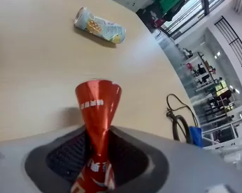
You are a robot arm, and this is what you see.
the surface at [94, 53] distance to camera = 0.226 meters
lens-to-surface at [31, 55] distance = 0.125 meters
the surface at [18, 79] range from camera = 0.104 meters
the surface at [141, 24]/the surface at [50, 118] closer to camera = the surface at [50, 118]
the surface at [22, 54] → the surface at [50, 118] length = 0.115 meters
